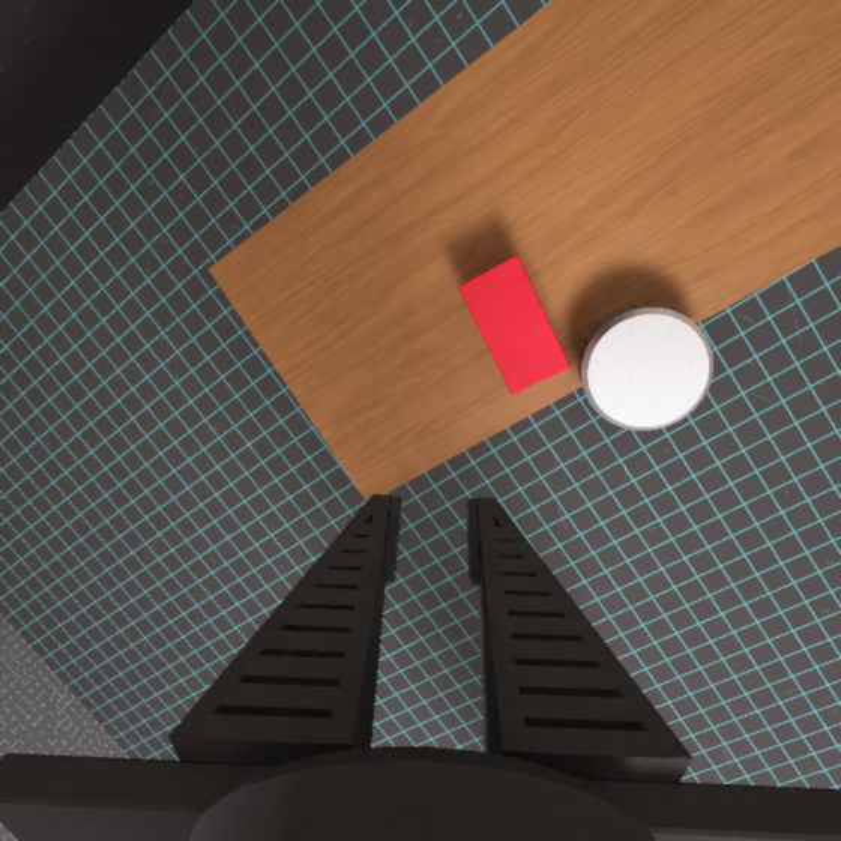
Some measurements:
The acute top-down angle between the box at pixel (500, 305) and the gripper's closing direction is 61°.
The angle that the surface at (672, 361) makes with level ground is 0°.
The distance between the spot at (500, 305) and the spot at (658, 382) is 118 mm.
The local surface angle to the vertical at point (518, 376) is 90°.
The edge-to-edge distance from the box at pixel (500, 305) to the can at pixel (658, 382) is 7 mm.
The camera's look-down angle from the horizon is 70°.
